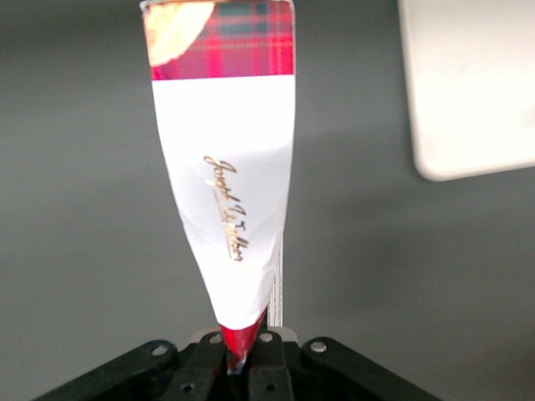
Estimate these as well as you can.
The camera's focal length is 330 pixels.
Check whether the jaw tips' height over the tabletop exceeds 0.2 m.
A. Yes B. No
A. Yes
